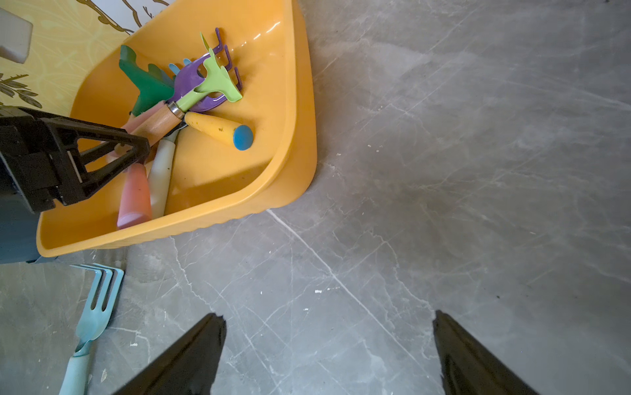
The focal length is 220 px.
distant one of the surface at (x=103, y=88), the surface at (x=132, y=210) ... the surface at (x=103, y=88)
the surface at (x=460, y=348) camera depth ... 7.3 cm
additional distance the surface at (x=122, y=289) beyond the surface at (x=224, y=138) ... 5.2 cm
distance camera to the surface at (x=214, y=326) ... 9.2 cm
the surface at (x=303, y=339) depth from viewpoint ... 18.1 cm
